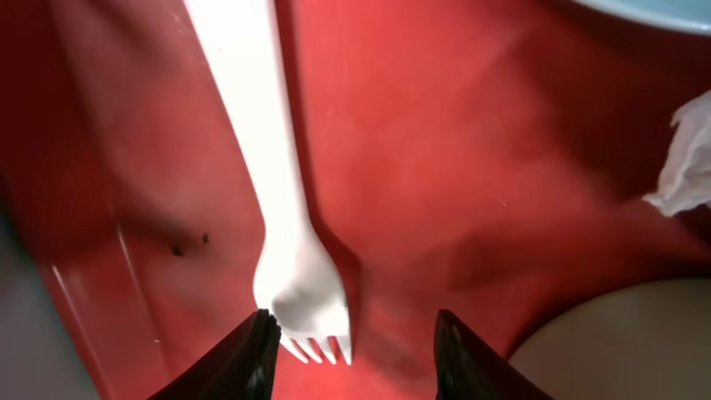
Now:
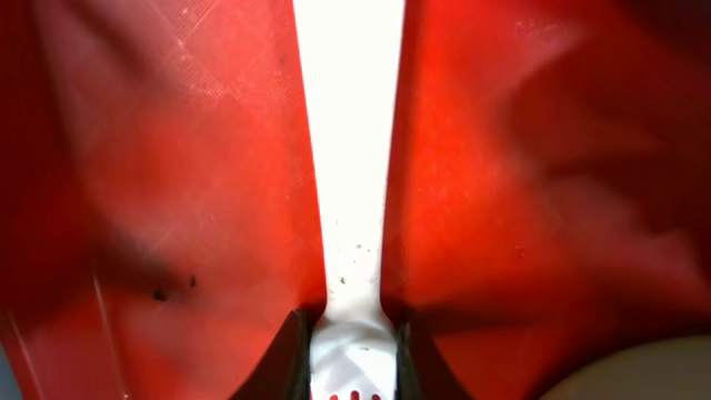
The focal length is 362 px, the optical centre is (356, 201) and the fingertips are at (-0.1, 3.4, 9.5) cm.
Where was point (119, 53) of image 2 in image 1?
[123, 31]
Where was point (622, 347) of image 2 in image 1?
[603, 290]
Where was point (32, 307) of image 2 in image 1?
[73, 264]
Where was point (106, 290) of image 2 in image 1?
[132, 250]
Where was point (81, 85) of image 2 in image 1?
[94, 62]
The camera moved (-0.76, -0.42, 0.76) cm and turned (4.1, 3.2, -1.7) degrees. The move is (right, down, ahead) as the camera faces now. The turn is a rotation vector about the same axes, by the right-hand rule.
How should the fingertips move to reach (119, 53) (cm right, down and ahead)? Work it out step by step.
In image 1: (123, 31)
Lens distortion: small
Without the rotation = (123, 31) rotated by (-4.1, -3.2, 1.7) degrees = (106, 49)
Parallax in x = 106 − 119 = -13 px
Pixels from centre = 106 − 356 = -250 px
Depth = (focal length × move right − pixels from centre × move ahead) ÷ parallax = (362 × (-0.76) − (-250) × 0.76) ÷ (-13) = (-275.12 − (-190)) ÷ (-13) = -85.12 ÷ (-13) = 6.5 cm
Right of the camera = (x − centre x) × depth ÷ focal length = (119 − 356) × 6.5 ÷ 362 = -4.3 cm
Down from the camera = (y − centre y) × depth ÷ focal length = (53 − 201) × 6.5 ÷ 362 = -2.7 cm
From the fingertips = (right, down, depth) − fingertips = (-4.3, -2.7, 6.5) − (-0.1, 3.4, 9.5) = (-4.2, -6.1, -3.0) cm
Would the fingertips close on that exact spot? no
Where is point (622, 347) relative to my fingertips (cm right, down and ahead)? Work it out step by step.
In image 1: (603, 290)
Lens distortion: small
Without the rotation = (603, 290) rotated by (-4.1, -3.2, 1.7) degrees = (576, 321)
Parallax in x = 576 − 622 = -46 px
Pixels from centre = 576 − 356 = 220 px
Depth = (focal length × move right − pixels from centre × move ahead) ÷ parallax = (362 × (-0.76) − 220 × 0.76) ÷ (-46) = (-275.12 − 167.2) ÷ (-46) = -442.32 ÷ (-46) = 9.6 cm
Right of the camera = (x − centre x) × depth ÷ focal length = (622 − 356) × 9.6 ÷ 362 = 7.1 cm
Down from the camera = (y − centre y) × depth ÷ focal length = (347 − 201) × 9.6 ÷ 362 = 3.9 cm
From the fingertips = (right, down, depth) − fingertips = (7.1, 3.9, 9.6) − (-0.1, 3.4, 9.5) = (7.2, 0.5, 0.1) cm
Would the fingertips close on that exact spot? no
